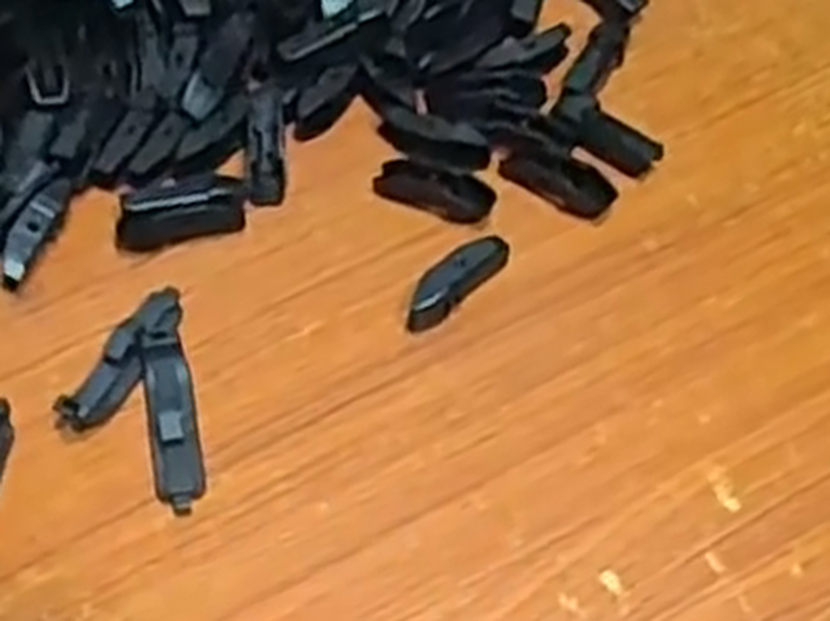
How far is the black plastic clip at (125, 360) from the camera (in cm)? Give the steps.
Edges: (178, 291), (69, 429)
Real span ~ 6.9 cm
Span in the image = sqrt((178 - 69)**2 + (429 - 291)**2) = 176 px
Focal length ~ 1320 px
Distance from the camera = focal length * real span / span in the image = 1320 * 6.9 / 176 = 51.8 cm
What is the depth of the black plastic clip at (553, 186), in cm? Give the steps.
Edges: (509, 150), (610, 207)
Real span ~ 5.0 cm
Span in the image = sqrt((610 - 509)**2 + (207 - 150)**2) = 116 px
Distance from the camera = focal length * real span / span in the image = 1320 * 5.0 / 116 = 56.9 cm
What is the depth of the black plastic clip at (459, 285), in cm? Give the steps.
Edges: (406, 328), (506, 241)
Real span ~ 5.4 cm
Span in the image = sqrt((506 - 406)**2 + (328 - 241)**2) = 133 px
Distance from the camera = focal length * real span / span in the image = 1320 * 5.4 / 133 = 53.6 cm
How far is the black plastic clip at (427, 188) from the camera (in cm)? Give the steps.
Edges: (379, 172), (492, 209)
Real span ~ 5.1 cm
Span in the image = sqrt((492 - 379)**2 + (209 - 172)**2) = 119 px
Distance from the camera = focal length * real span / span in the image = 1320 * 5.1 / 119 = 56.6 cm
